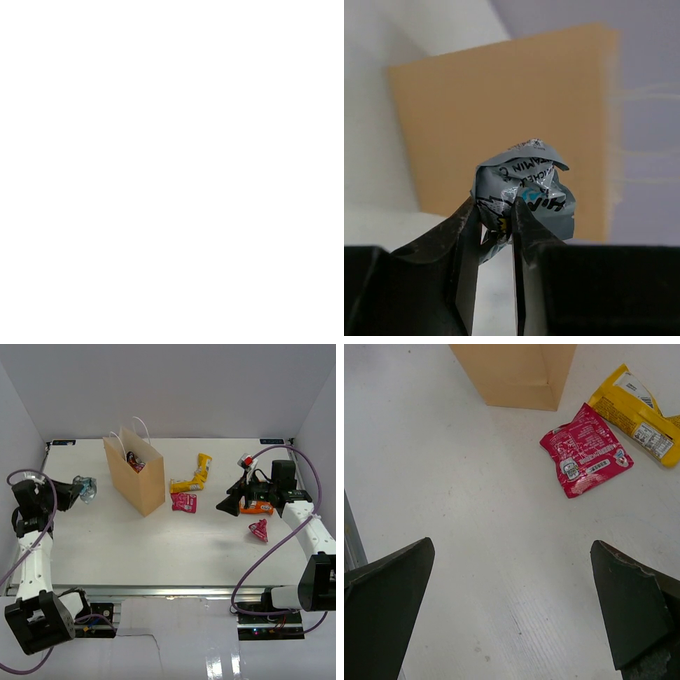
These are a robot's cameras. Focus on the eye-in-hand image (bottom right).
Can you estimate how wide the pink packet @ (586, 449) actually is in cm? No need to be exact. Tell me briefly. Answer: 8 cm, roughly.
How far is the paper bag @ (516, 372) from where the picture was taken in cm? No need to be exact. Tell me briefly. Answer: Estimated at 33 cm.
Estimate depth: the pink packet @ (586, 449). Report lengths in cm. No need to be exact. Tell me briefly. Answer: Maybe 34 cm.
